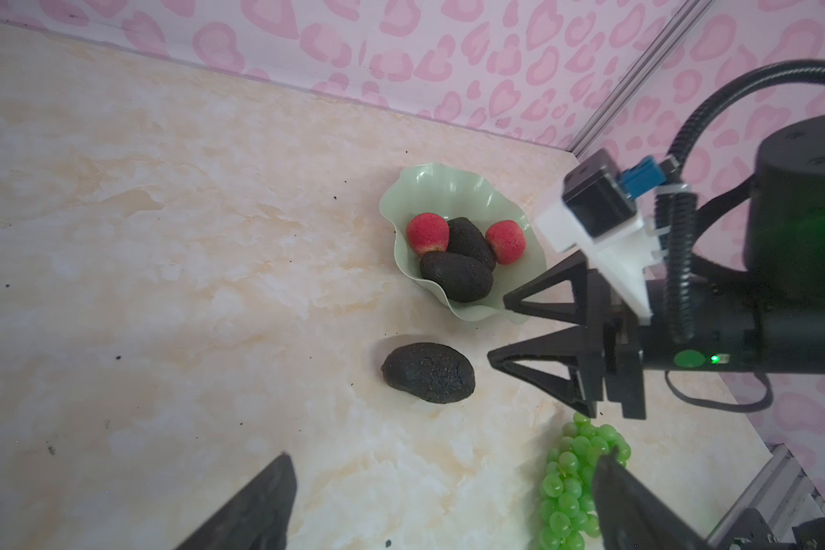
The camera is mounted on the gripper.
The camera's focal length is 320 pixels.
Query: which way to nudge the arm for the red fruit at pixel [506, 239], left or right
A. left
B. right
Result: B
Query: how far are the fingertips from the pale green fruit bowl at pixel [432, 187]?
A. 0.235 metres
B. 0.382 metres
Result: B
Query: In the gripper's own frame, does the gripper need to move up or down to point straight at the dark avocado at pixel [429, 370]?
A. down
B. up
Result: A
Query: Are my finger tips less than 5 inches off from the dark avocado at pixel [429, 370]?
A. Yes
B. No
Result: B
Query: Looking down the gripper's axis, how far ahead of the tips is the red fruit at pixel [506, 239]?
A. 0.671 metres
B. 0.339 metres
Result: B
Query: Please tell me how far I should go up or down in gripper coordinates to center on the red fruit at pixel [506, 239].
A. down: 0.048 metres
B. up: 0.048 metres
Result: A
